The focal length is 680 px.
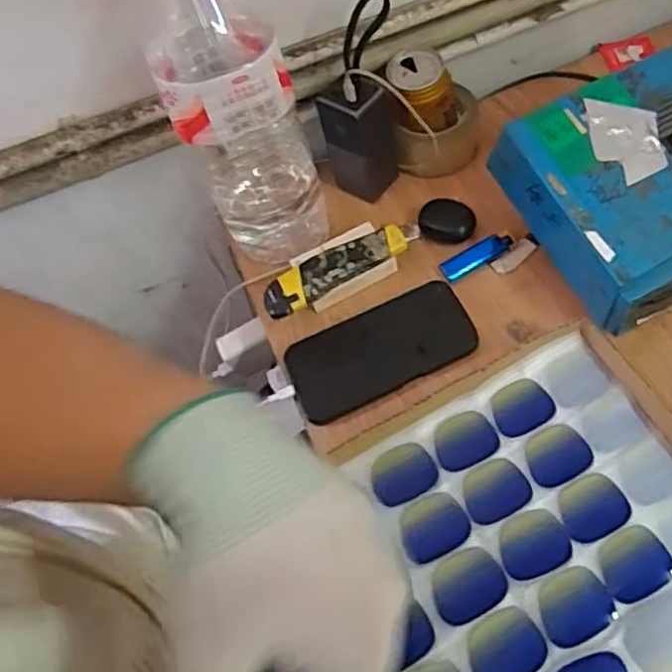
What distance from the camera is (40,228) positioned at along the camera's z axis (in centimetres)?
73.9

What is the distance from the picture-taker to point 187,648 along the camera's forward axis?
0.27 metres

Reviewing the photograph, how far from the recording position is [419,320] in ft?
2.08

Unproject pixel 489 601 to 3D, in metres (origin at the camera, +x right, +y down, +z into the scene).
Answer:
(0.110, 0.177, 0.496)

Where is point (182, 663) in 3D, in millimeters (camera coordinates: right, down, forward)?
(-50, 110, 273)

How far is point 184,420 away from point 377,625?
0.367 ft

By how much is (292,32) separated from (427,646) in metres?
0.54

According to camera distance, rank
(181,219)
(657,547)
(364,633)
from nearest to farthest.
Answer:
(364,633)
(657,547)
(181,219)

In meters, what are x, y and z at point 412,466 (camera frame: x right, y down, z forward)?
(0.064, 0.096, 0.552)

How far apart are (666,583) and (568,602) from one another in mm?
70

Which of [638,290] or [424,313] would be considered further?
[424,313]

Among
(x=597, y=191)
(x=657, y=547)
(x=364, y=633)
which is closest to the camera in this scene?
(x=364, y=633)

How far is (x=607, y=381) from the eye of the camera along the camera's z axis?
1.793ft

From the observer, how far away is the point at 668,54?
1.870 feet

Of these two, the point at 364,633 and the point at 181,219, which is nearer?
the point at 364,633

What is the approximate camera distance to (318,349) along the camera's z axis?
647 millimetres

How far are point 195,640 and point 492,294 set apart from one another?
1.451ft

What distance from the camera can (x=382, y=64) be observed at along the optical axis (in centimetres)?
66.7

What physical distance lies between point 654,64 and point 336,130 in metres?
0.31

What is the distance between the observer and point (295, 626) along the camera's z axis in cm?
26.8

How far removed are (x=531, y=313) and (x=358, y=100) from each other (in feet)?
0.85

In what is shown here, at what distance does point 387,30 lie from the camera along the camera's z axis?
0.66 meters

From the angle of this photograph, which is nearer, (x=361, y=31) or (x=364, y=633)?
(x=364, y=633)
